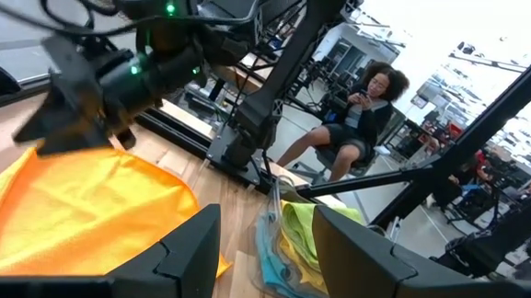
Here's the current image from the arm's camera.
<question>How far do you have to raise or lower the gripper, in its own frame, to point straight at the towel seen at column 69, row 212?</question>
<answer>11.2 centimetres down.</answer>
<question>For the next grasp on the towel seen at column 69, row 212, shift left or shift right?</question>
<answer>Left.</answer>
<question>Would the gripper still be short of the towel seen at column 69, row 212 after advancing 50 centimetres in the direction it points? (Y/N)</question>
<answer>N.</answer>
